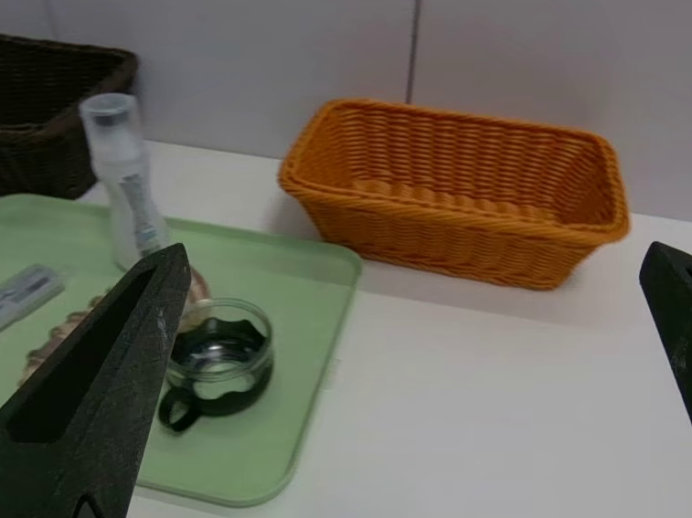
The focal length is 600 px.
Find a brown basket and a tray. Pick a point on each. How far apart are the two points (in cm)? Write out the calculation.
Brown basket: at (424, 168), depth ≈ 63.1 cm
Tray: at (225, 465), depth ≈ 38.3 cm
Offset across the image ≈ 28.7 cm
Depth offset = 63.1 - 38.3 = 24.8 cm
Distance = sqrt(offset across the image^2 + depth offset^2) = sqrt(28.7^2 + 24.8^2) = 37.9 cm
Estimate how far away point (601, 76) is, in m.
0.560
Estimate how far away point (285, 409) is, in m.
0.418
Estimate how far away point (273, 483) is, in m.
0.374
